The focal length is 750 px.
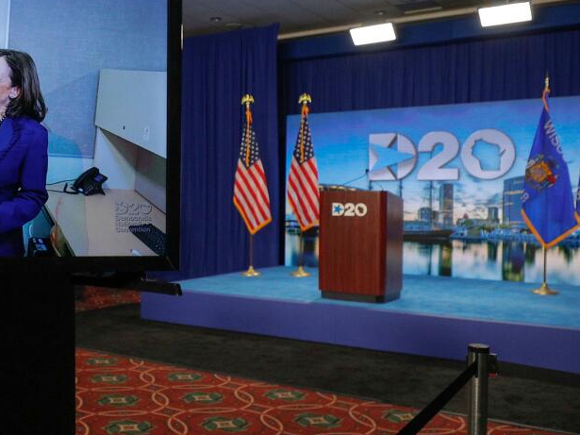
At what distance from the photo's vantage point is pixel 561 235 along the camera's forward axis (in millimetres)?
7609

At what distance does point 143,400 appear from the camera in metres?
4.57

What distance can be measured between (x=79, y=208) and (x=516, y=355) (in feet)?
17.4

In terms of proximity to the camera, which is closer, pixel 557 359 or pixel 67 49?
pixel 67 49

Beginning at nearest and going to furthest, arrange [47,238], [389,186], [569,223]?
[47,238] → [569,223] → [389,186]

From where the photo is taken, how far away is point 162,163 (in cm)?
106

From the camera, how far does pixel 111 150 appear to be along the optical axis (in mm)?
1047

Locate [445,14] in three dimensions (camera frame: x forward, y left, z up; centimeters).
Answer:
(964, -180, 239)

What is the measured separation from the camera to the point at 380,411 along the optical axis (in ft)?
14.7

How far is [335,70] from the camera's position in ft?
34.2

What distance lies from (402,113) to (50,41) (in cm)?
906

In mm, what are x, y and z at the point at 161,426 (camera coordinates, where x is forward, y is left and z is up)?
(4024, 703, -1153)

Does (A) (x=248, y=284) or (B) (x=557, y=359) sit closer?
(B) (x=557, y=359)

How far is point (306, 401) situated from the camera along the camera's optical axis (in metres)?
4.67

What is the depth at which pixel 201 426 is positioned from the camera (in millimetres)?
4060

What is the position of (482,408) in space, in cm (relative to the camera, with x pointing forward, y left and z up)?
(208, -51, -51)

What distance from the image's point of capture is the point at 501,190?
362 inches

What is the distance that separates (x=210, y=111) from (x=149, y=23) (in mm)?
9933

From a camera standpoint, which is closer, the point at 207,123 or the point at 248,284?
the point at 248,284

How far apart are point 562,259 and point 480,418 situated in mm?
7280

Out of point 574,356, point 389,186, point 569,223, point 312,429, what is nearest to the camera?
point 312,429

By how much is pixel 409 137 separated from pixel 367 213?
11.1 feet

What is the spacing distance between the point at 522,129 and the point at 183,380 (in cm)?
566
